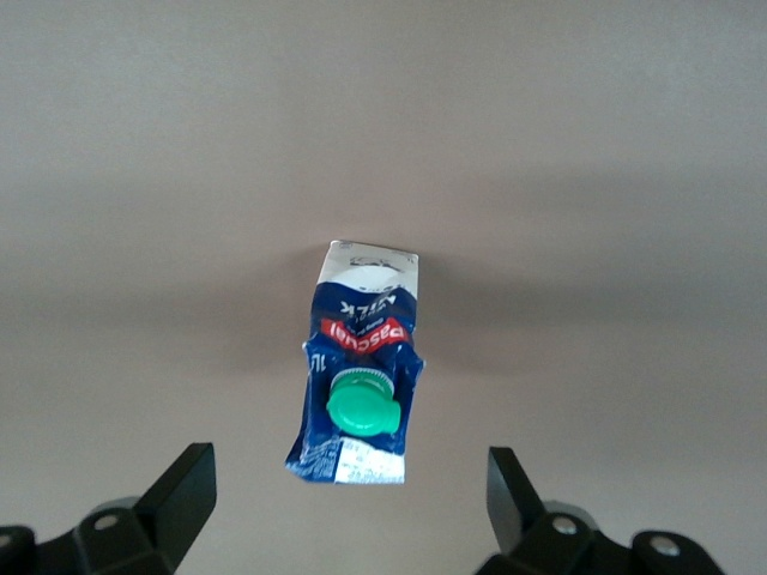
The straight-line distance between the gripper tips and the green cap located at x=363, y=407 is 0.05m.
